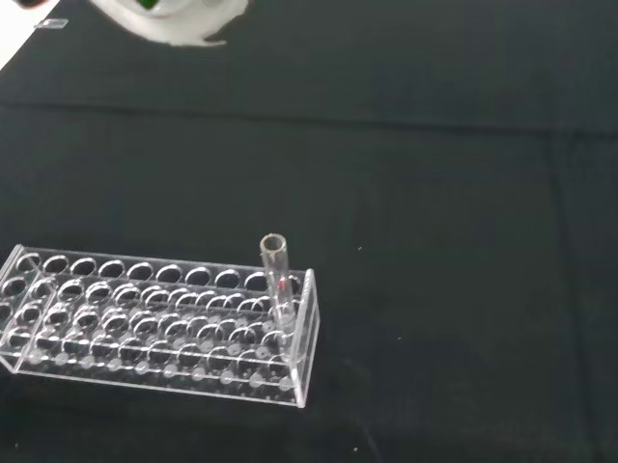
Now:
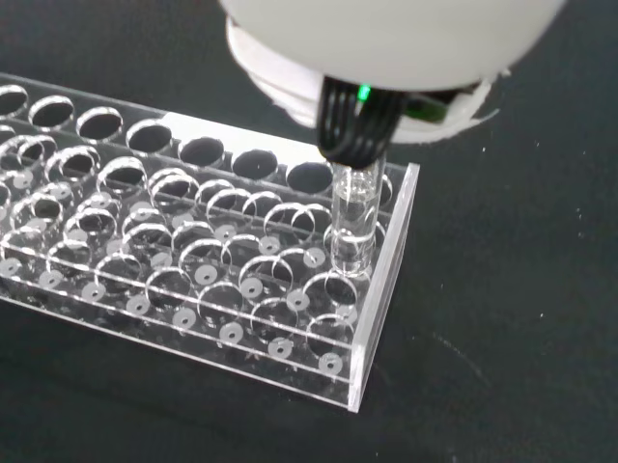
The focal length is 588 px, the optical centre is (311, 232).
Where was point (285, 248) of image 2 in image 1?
[250, 323]
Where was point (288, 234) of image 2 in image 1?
[251, 316]
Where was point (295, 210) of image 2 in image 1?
[253, 302]
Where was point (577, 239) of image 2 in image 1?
[416, 291]
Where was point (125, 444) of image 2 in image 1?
[177, 446]
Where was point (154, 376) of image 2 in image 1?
[188, 407]
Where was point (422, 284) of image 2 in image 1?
[332, 331]
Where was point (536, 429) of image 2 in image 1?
[398, 399]
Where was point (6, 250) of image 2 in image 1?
[87, 351]
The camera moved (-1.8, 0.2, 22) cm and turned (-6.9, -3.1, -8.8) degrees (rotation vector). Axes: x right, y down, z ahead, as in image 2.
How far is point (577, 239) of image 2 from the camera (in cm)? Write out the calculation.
In image 1: (416, 291)
Lens distortion: small
Corrected for the turn = (416, 291) rotated by (6.9, 3.1, 8.8) degrees = (443, 238)
Shift in x = 443 - 577 = -134 px
Pixels from centre = 443 - 311 = 132 px
Depth = (focal length · move right - pixels from centre · move ahead) / shift = (588 · (-1.8) - 132 · 22) / (-134) = (-1058.4 - 2904) / (-134) = -3962.4 / (-134) = 29.6 cm
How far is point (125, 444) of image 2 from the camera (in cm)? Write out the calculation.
In image 1: (177, 446)
Lens distortion: small
Corrected for the turn = (177, 446) rotated by (6.9, 3.1, 8.8) degrees = (189, 348)
Shift in y = 348 - 444 = -96 px
Pixels from centre = 348 - 232 = 116 px
Depth = (focal length · move down - pixels from centre · move ahead) / shift = (588 · 0.2 - 116 · 22) / (-96) = (117.6 - 2552) / (-96) = -2434.4 / (-96) = 25.4 cm
